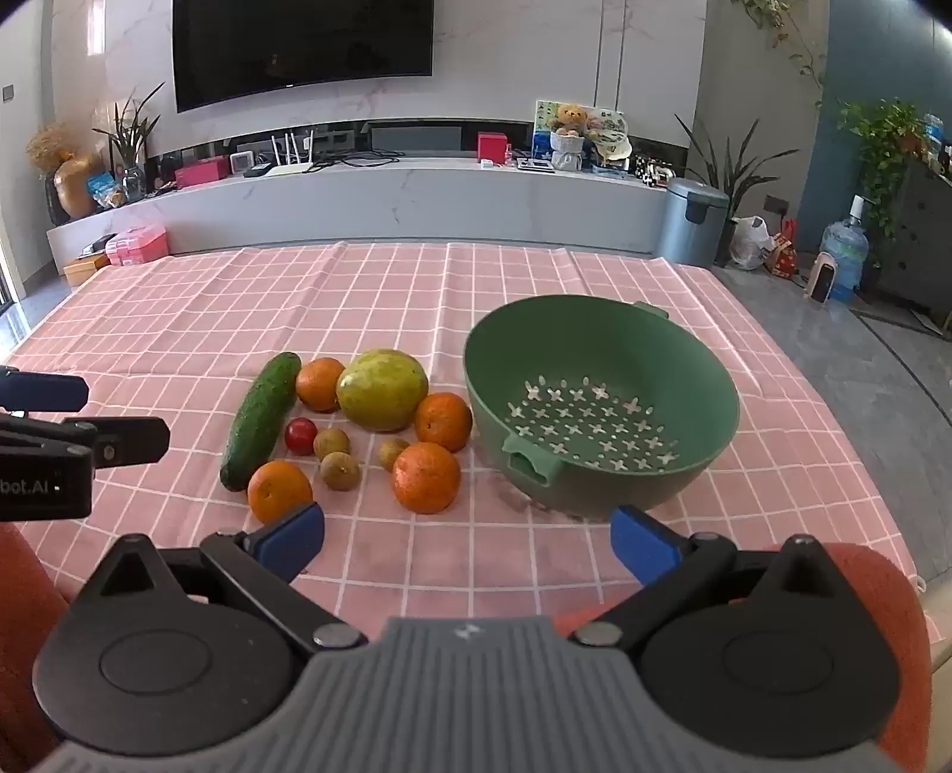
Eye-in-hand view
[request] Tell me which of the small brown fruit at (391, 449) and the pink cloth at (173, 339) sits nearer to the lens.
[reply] small brown fruit
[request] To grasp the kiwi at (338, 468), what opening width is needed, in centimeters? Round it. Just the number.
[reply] 3
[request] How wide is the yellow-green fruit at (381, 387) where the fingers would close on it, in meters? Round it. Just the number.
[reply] 0.06
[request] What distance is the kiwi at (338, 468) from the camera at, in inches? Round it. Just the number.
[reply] 11
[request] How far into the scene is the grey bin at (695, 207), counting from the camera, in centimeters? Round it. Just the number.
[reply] 131
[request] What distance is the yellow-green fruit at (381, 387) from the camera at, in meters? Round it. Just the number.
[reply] 0.32
